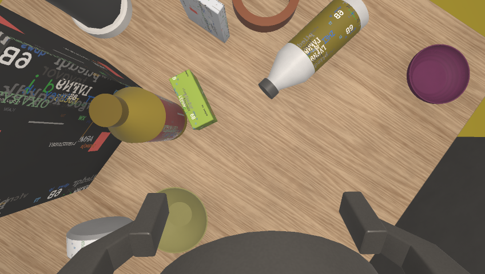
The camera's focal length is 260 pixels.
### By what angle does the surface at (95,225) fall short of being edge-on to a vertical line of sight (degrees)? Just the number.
0

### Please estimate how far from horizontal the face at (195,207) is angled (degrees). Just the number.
41

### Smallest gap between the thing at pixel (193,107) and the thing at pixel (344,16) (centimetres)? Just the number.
7.9

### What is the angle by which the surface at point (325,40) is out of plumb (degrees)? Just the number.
75

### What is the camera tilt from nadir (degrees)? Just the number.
1

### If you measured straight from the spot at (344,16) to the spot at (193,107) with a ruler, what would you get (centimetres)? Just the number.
23.7

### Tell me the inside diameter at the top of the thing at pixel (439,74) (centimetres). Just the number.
8.4

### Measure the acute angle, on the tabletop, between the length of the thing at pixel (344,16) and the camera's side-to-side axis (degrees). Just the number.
43

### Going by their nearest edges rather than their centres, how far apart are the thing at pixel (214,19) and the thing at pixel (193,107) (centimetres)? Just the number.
6.9

